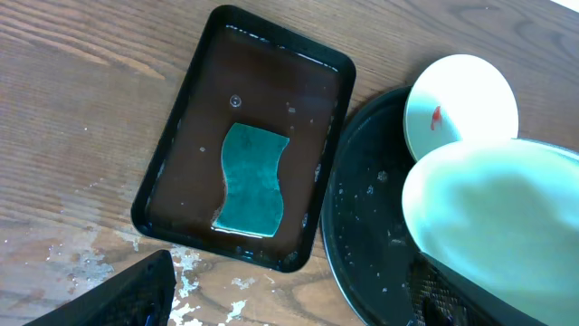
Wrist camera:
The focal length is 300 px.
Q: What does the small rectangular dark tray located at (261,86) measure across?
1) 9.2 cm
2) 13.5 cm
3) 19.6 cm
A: 3
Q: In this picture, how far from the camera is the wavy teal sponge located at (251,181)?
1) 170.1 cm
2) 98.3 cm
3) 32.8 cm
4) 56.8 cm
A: 3
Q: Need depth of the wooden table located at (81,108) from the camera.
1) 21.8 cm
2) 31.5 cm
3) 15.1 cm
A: 2
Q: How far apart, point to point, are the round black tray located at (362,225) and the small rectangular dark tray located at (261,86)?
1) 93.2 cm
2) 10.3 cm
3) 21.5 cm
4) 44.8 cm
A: 3
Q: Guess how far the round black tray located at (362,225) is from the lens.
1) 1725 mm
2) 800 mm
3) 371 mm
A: 3
